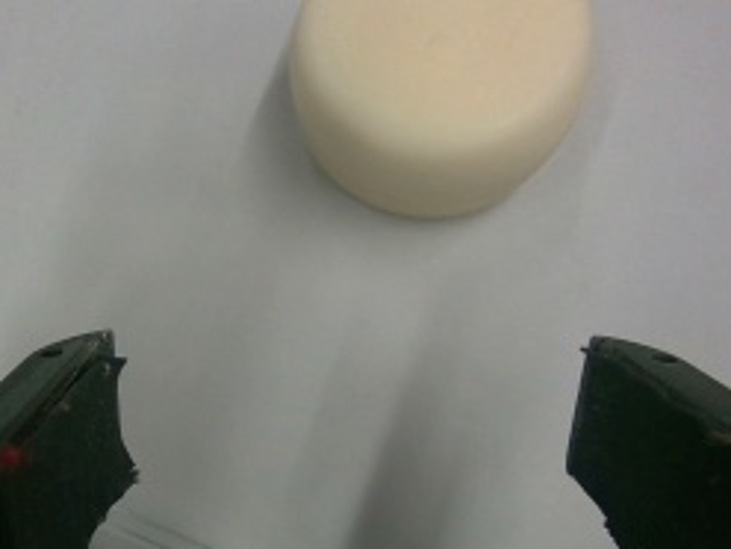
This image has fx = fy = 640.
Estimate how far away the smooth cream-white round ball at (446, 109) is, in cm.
13.7
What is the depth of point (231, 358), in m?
0.166
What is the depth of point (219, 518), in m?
0.159
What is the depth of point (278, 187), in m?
0.172
